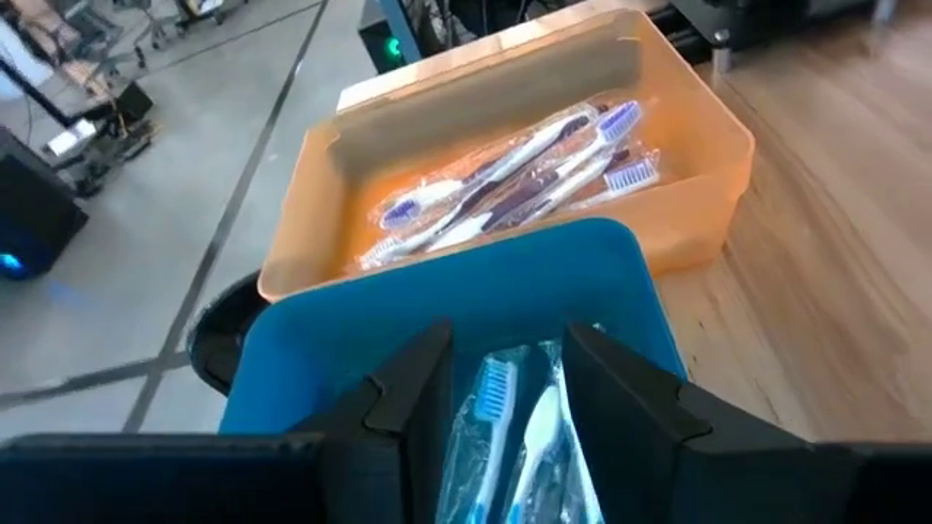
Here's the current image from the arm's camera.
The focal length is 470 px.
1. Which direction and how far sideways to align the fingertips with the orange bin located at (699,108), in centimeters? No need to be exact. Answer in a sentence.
With respect to the gripper tips, the lateral displacement of the orange bin located at (699,108) is 11 centimeters to the right.
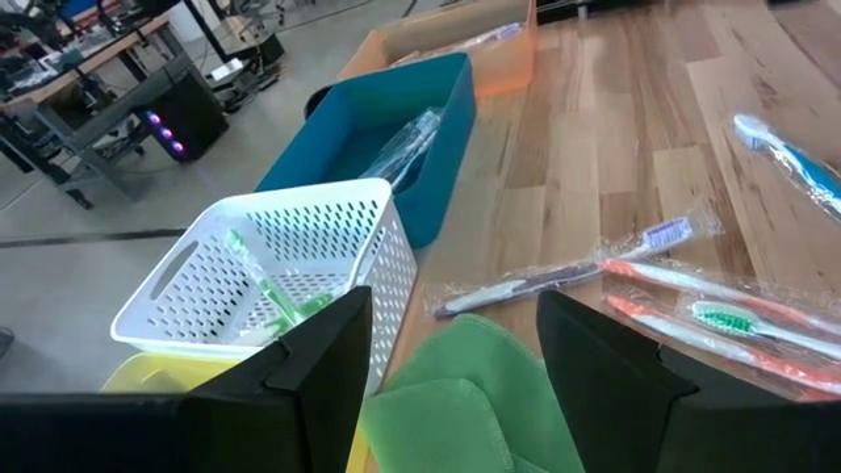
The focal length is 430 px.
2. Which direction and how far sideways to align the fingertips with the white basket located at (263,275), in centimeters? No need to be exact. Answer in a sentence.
With respect to the gripper tips, the lateral displacement of the white basket located at (263,275) is 15 centimeters to the left.
